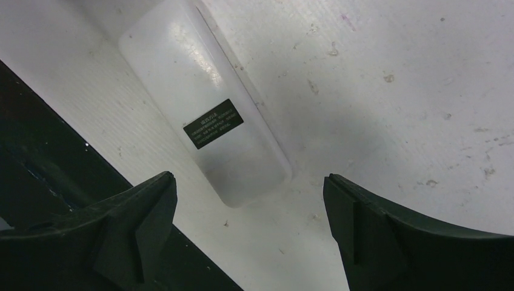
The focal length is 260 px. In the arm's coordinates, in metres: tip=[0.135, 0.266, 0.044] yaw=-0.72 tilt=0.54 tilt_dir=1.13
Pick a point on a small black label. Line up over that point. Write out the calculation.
Small black label: pixel (222, 119)
Where the gripper would land: (256, 160)
Gap right in the image: about -0.021 m
Gap up in the image: about 0.028 m
Image right, in the arm's axes = (cos(yaw), sin(yaw)) = (cos(-0.72), sin(-0.72)) = (0.752, -0.659)
Image up, in the arm's axes = (-sin(yaw), cos(yaw)) = (0.659, 0.752)
Move = gap right * image right + gap up * image up = -0.021 * (0.752, -0.659) + 0.028 * (0.659, 0.752) = (0.003, 0.035) m
New position = tip + move = (0.135, 0.266) + (0.003, 0.035) = (0.138, 0.301) m
Length of the move = sqrt(0.003^2 + 0.035^2) = 0.035 m
Already lined up (within 0.02 m)? 0.035 >= 0.02, so no
